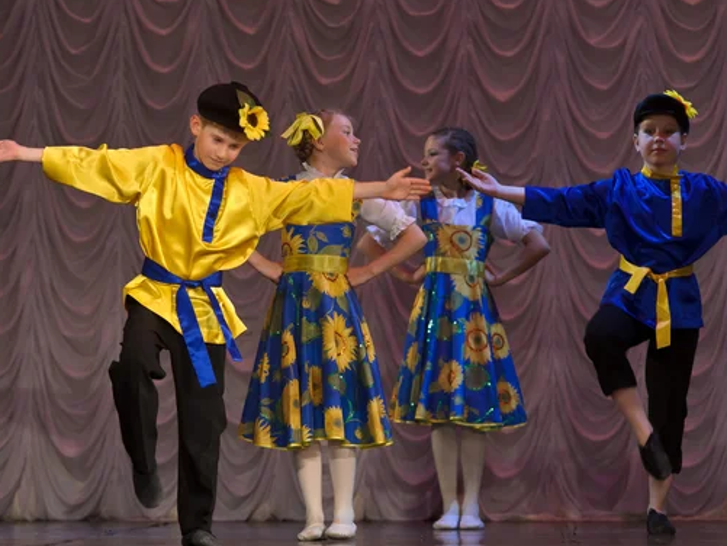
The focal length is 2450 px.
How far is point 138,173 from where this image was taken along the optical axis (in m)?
7.14

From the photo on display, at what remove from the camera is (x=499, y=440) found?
1048cm

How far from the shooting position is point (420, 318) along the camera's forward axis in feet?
30.7

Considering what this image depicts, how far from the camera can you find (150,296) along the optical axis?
7019 millimetres

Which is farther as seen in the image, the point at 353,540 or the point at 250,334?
the point at 250,334

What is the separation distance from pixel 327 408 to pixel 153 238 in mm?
1267

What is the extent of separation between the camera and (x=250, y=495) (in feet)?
34.2

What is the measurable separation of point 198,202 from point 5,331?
369 centimetres

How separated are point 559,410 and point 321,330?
245cm

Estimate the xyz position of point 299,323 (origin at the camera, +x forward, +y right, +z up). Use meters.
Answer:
(8.30, -0.22, -0.17)

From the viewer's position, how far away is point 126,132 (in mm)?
10790

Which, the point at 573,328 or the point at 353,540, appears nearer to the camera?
the point at 353,540

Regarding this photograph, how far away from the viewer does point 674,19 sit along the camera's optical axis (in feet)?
35.0

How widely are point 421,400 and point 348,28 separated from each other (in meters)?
2.23

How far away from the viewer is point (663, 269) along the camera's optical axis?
26.6ft

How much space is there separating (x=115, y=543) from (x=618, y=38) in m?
3.97

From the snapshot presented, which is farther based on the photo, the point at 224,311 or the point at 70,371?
the point at 70,371

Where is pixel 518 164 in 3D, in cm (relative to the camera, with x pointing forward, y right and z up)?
(1067, 68, 47)

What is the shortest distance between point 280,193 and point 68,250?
341cm

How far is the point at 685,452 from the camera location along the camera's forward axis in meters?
10.4

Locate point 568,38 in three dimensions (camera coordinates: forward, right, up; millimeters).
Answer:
(10685, 893, 1023)
